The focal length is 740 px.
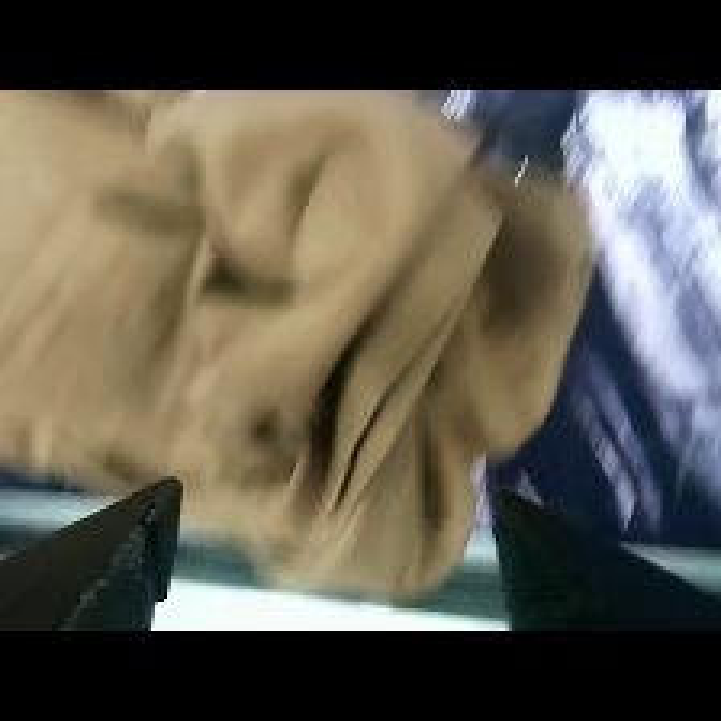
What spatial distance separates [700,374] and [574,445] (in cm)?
5.4

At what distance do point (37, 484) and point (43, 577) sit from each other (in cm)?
34.1

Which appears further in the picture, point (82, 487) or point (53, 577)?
point (82, 487)

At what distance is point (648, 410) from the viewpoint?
0.930ft

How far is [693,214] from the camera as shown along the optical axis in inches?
10.04

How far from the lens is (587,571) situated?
120 mm

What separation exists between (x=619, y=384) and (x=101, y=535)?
0.728 feet

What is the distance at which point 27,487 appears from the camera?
1.414ft

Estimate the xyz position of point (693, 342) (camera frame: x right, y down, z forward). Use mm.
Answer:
(138, -21, 269)

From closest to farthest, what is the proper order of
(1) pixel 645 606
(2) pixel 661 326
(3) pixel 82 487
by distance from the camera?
(1) pixel 645 606, (2) pixel 661 326, (3) pixel 82 487

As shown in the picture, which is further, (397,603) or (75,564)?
(397,603)

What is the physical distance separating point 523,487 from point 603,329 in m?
0.08

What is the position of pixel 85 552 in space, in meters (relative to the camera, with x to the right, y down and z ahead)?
(-0.037, 0.025, 0.120)

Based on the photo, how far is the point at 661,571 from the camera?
121mm

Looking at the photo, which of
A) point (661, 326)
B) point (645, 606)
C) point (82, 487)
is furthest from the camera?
point (82, 487)

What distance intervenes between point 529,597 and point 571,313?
0.16m

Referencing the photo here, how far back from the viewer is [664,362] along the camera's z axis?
0.28 m

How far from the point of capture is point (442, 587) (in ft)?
1.12

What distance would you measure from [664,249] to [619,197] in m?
0.02

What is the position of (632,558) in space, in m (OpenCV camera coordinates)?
(0.054, 0.027, 0.125)

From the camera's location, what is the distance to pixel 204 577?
0.40 m

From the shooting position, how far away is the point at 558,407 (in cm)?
29.7

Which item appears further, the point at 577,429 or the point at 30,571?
the point at 577,429
